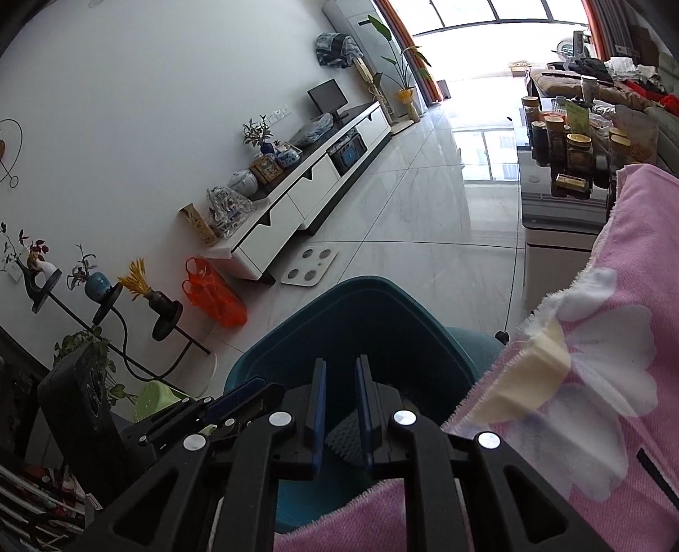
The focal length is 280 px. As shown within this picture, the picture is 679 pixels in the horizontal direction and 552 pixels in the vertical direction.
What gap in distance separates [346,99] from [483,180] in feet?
5.580

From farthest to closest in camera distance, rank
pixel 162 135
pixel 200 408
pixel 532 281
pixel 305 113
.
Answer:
pixel 305 113 → pixel 162 135 → pixel 532 281 → pixel 200 408

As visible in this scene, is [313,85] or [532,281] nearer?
[532,281]

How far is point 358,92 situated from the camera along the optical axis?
2.462 m

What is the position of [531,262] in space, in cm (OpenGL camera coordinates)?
(50.9, 4.7, -60.9)

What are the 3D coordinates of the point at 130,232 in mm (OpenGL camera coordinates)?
(-1112, 261, -1159)

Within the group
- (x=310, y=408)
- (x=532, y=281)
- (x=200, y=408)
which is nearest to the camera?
(x=310, y=408)

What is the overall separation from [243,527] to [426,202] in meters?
1.606

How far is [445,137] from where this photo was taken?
6.581 ft

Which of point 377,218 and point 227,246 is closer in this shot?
point 227,246

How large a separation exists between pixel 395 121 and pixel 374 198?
142.4cm

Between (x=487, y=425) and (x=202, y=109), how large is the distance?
193.0 cm

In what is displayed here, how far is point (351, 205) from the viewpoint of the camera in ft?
5.869

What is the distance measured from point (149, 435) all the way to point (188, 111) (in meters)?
1.815

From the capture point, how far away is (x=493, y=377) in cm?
10.3

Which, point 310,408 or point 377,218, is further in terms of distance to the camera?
point 377,218

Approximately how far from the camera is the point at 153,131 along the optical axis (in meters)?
1.163

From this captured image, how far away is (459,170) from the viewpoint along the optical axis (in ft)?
5.198

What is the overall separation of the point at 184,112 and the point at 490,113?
2584mm

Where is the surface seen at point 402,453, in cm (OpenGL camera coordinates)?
(1.8, -4.8, -6.3)

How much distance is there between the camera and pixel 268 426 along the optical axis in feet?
0.228

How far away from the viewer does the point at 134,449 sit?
108mm

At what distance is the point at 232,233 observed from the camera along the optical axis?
142.4 centimetres
